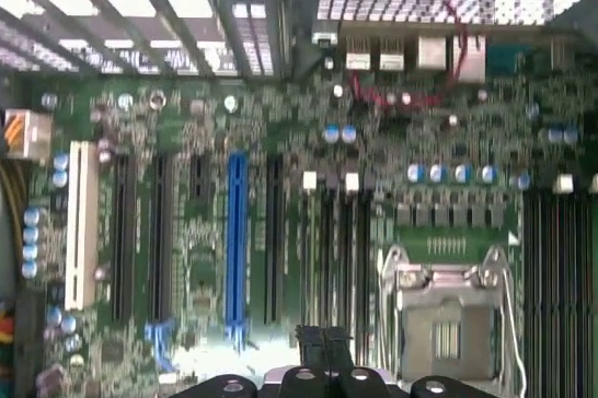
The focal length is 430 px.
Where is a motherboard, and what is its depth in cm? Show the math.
Pixel: (207, 218)
Opposite edges: (24, 251), (525, 214)
Span in pixels = √((525 - 24)² + (251 - 214)²) = 502 px
Actual span ≈ 27.4 cm
Distance from the camera = focal length × actual span / span in pixels = 430 × 27.4 / 502 = 23.5 cm
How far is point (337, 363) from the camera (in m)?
0.112
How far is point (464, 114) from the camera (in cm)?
24.3
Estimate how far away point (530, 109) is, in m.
0.243
